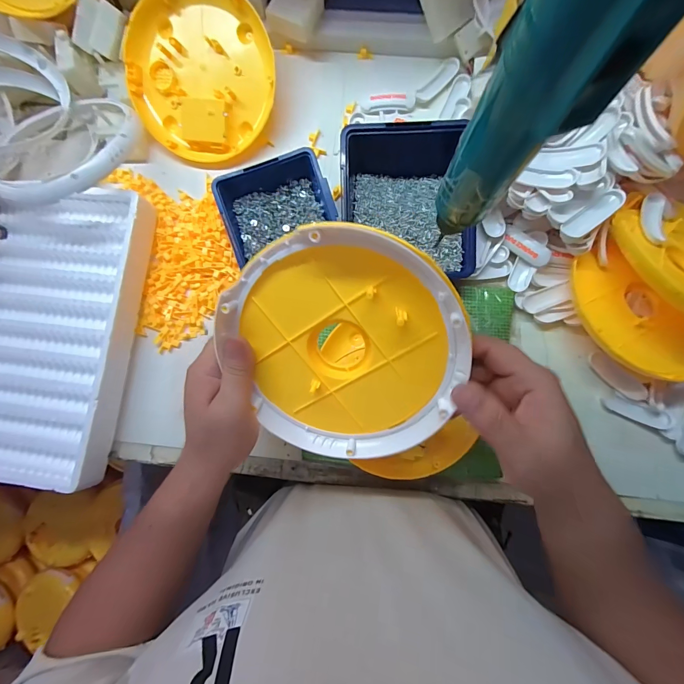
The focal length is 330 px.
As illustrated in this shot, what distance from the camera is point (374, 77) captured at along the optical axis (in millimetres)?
440

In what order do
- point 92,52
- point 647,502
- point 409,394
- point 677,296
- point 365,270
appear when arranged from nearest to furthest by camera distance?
point 365,270 → point 409,394 → point 677,296 → point 647,502 → point 92,52

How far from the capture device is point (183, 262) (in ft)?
1.327

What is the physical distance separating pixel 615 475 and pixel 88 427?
592 millimetres

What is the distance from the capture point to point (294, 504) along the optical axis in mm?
349

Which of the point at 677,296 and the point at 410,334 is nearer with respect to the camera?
the point at 410,334

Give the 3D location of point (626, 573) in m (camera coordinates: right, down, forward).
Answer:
(0.216, 0.175, 0.250)

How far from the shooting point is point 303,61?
0.451 metres

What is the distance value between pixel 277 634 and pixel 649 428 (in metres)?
0.431

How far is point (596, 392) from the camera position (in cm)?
38.6

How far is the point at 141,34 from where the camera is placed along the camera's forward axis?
40.1 cm

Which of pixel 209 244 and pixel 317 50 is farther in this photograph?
pixel 317 50

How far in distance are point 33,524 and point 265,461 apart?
0.752 metres

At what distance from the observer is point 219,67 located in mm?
409

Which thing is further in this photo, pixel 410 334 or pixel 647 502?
pixel 647 502

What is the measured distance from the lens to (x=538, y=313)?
0.393m

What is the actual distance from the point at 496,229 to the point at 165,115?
0.451m

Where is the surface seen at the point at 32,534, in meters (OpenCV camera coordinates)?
(-0.703, 0.438, 0.749)

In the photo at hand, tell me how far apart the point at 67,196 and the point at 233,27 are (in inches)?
11.02

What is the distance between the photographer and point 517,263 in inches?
15.60

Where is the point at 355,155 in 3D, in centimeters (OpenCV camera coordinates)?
(1.7, -22.7, 40.3)

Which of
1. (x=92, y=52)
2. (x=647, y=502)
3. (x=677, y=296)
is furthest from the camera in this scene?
(x=92, y=52)

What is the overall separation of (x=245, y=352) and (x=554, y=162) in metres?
0.370
